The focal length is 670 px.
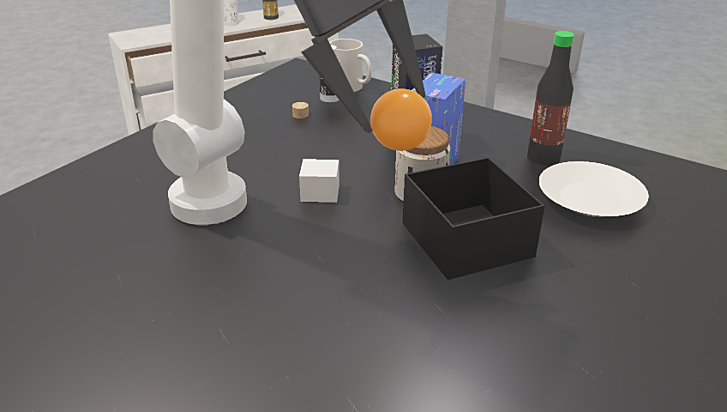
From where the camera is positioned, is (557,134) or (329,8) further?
(557,134)

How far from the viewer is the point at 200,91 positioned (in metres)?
0.94

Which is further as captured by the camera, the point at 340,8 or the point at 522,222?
the point at 522,222

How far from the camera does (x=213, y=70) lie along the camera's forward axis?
3.066ft

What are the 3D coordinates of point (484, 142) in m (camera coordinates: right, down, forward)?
(0.232, -0.122, 1.288)

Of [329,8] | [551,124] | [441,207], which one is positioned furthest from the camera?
[551,124]

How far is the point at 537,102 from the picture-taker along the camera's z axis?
3.837ft

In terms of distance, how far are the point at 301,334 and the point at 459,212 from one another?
36.0 cm

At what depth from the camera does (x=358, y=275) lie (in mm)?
946

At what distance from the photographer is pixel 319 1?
725 mm

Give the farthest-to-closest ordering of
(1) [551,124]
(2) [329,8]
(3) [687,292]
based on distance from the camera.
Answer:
(1) [551,124], (3) [687,292], (2) [329,8]

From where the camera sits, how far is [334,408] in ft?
2.45

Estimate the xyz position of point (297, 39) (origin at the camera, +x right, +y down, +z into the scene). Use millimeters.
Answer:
(-236, -592, 2394)

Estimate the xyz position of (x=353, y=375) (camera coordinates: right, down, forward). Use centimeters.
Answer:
(-1.2, 19.8, 78.9)

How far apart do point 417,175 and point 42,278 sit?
55.3cm

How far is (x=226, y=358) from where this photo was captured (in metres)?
0.81

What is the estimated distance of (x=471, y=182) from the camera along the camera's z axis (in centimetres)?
106.2

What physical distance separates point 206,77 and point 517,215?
0.47 metres

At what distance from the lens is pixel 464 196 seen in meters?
1.07

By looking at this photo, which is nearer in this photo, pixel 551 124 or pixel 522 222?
pixel 522 222

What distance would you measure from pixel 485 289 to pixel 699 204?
1.450ft

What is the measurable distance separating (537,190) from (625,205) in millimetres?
140

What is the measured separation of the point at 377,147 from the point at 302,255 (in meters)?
0.36
